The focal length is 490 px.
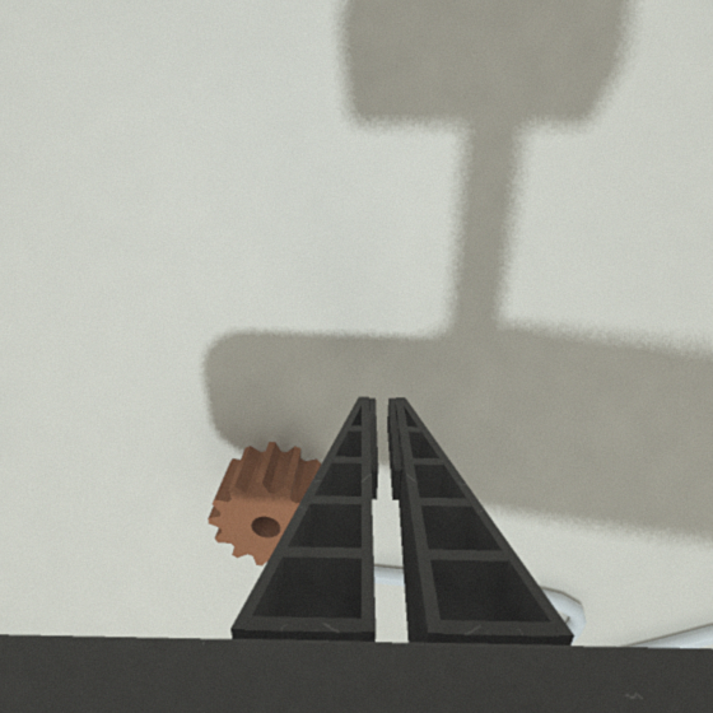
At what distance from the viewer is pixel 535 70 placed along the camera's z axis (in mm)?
121

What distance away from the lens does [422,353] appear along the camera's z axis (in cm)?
16.0

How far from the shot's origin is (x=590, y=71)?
12.0 cm

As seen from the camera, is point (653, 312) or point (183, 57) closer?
point (183, 57)

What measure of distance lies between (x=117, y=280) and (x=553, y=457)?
0.160 meters

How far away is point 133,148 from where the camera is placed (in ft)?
0.442

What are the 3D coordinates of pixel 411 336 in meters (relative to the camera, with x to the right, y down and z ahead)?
(0.018, -0.006, 0.157)

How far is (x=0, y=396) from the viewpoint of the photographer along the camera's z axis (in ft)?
0.583

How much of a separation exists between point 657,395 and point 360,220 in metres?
0.114

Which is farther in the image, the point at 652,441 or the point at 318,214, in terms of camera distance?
the point at 652,441

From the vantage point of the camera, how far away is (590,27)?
11.6 cm

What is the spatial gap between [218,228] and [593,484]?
15.9 cm

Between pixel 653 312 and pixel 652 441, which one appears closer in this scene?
pixel 653 312

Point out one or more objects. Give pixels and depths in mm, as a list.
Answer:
- gear (260, 494): 164 mm

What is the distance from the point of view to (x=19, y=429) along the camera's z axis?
0.184m

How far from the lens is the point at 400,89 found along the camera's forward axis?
124 mm

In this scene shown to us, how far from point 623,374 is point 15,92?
0.196m

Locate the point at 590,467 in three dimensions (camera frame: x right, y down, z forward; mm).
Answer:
(85, 41, 178)
